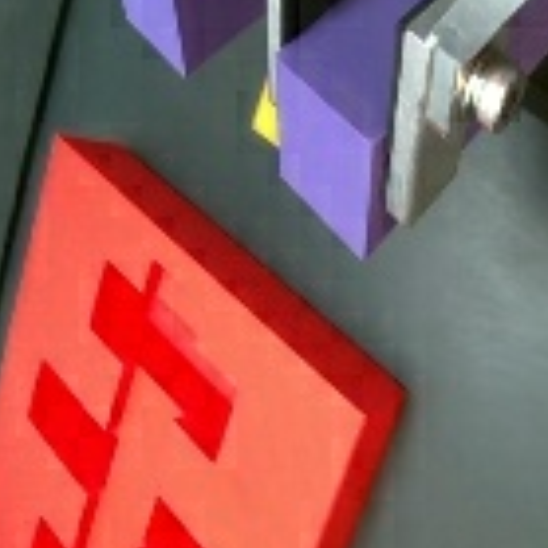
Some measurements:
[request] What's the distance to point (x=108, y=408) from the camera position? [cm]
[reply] I'd estimate 36.2 centimetres.
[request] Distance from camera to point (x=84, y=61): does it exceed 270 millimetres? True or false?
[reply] True
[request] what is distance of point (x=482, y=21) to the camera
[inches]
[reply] It's about 4.4 inches away.
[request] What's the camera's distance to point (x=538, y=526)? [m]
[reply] The camera is 0.283 metres from point (x=538, y=526).
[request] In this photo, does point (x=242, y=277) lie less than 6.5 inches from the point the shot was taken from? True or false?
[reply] False
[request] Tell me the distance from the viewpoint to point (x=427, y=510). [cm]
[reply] Roughly 31.3 centimetres.
